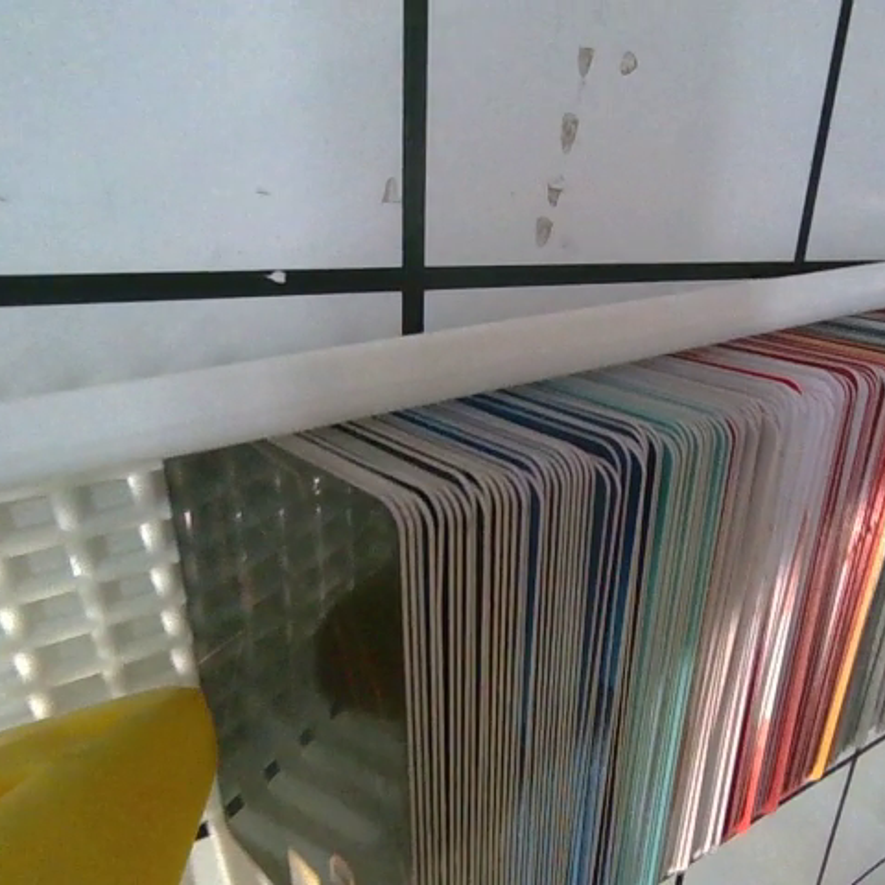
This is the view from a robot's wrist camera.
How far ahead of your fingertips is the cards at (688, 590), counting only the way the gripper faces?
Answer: 0.010 m
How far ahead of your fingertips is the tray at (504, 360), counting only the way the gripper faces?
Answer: 0.015 m
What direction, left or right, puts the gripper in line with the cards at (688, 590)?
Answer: Right
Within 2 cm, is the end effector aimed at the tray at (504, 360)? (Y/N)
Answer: N
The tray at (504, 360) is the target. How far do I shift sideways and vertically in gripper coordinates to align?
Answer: 0.006 m left; 0.043 m up
